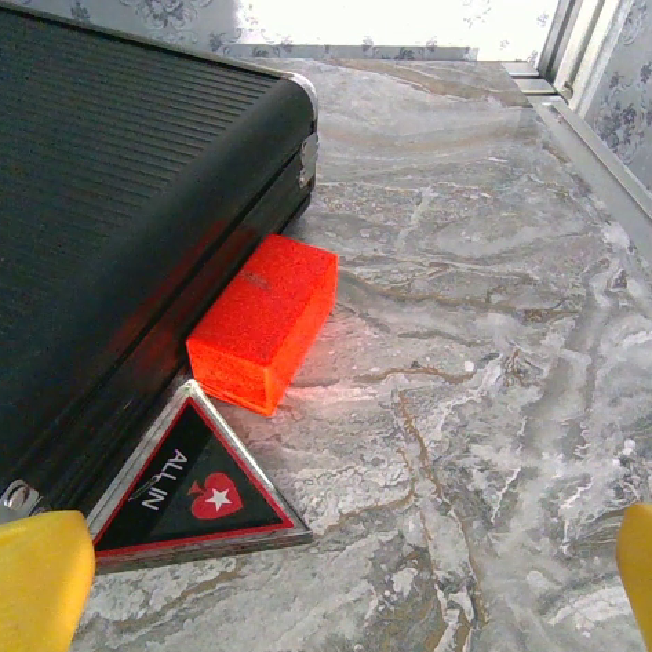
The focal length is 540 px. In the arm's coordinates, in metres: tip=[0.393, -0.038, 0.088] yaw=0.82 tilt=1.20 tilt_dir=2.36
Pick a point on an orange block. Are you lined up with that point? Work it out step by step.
Orange block: pixel (262, 323)
Spot straight below the gripper: (338, 641)
Error right in the picture ≈ -0.027 m
Error up in the picture ≈ 0.086 m
Picture right, in the arm's axes = (cos(yaw), sin(yaw)) = (cos(0.82), sin(0.82)) = (0.682, 0.731)
Picture up, in the arm's axes = (-sin(yaw), cos(yaw)) = (-0.731, 0.682)
Move = error right × picture right + error up × picture up = -0.027 × (0.682, 0.731) + 0.086 × (-0.731, 0.682) = (-0.081, 0.039) m
Goal = tip + move = (0.393, -0.038) + (-0.081, 0.039) = (0.312, 0.001) m
Length of the move = √((-0.081)² + 0.039²) = 0.090 m
Lined up (within 0.02 m)? 0.090 ≥ 0.02, so no
